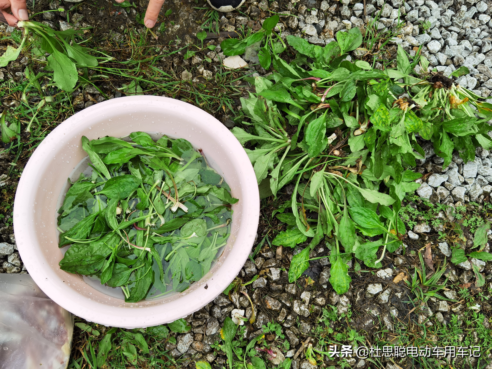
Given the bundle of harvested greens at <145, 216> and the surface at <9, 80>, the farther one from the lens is the surface at <9, 80>.
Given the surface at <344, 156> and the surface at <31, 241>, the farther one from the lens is the surface at <344, 156>.
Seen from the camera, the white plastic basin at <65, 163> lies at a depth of 550 mm.
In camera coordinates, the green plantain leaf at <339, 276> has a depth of 619 mm.
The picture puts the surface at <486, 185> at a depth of 680 mm.
